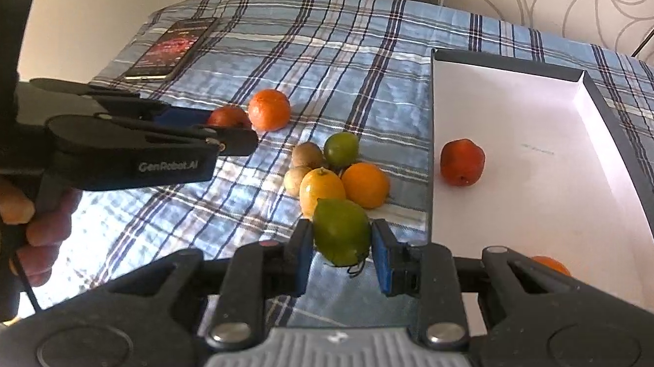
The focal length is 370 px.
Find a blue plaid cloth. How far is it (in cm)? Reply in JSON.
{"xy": [348, 59], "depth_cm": 40.7}
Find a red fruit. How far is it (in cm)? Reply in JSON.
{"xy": [460, 156], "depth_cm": 24.6}
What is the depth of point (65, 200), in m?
0.146
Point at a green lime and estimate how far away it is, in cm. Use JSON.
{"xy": [340, 223], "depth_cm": 13.6}
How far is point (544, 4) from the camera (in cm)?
52.6
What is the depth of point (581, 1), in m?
0.491
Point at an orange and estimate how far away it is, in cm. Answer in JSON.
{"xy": [364, 183], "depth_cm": 24.3}
